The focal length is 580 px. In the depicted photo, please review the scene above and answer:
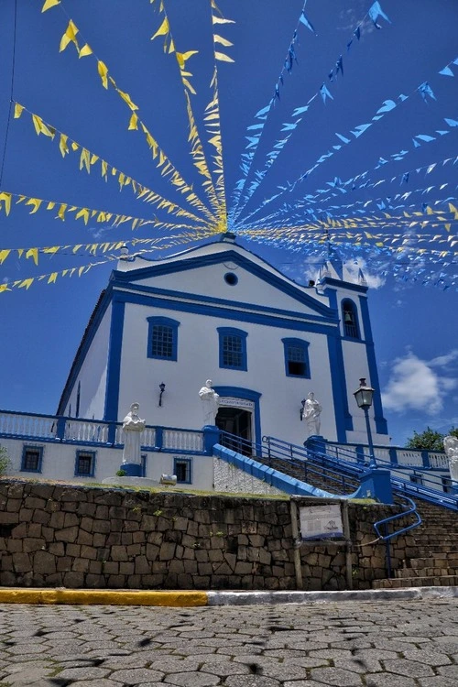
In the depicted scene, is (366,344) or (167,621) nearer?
(167,621)

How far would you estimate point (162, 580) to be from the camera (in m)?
8.13

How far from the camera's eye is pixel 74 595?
6812mm

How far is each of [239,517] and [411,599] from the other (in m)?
2.66

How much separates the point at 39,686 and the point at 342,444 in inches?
655

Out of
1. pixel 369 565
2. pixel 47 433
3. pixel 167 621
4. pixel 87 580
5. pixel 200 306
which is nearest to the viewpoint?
pixel 167 621

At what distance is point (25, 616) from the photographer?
217 inches

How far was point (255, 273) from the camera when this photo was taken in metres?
22.7

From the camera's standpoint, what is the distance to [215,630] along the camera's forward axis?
5117 millimetres

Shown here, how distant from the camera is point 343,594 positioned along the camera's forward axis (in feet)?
26.7

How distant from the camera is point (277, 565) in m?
8.80

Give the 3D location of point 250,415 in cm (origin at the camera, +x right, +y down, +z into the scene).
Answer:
(74, 249, 2020)

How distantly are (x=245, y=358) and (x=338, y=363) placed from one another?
160 inches

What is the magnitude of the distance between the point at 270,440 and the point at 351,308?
8099mm

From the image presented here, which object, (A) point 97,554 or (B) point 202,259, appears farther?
(B) point 202,259

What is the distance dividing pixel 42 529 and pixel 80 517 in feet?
1.68

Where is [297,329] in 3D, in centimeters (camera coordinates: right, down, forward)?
(262, -54, 2239)

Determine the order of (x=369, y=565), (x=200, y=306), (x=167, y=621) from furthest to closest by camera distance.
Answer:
(x=200, y=306), (x=369, y=565), (x=167, y=621)

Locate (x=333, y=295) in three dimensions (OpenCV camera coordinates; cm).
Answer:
(441, -202, 2458)

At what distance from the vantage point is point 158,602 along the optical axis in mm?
7105

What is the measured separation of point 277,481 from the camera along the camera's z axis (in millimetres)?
13070

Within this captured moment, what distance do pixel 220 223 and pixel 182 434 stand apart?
676 cm

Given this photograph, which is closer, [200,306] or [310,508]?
[310,508]
